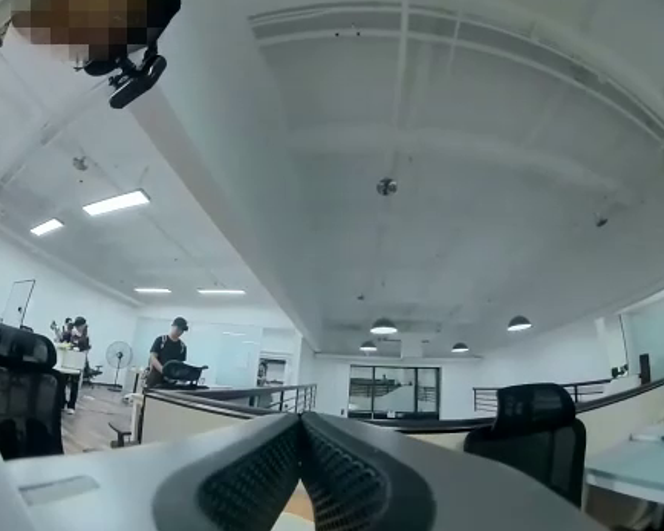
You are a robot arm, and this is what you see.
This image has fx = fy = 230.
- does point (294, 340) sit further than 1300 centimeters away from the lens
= No
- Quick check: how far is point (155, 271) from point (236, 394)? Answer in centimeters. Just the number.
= 533.4
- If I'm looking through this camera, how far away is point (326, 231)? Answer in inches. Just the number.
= 148.7
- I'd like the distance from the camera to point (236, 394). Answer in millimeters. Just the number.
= 1590
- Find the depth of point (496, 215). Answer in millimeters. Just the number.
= 3208
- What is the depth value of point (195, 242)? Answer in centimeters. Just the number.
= 417.0
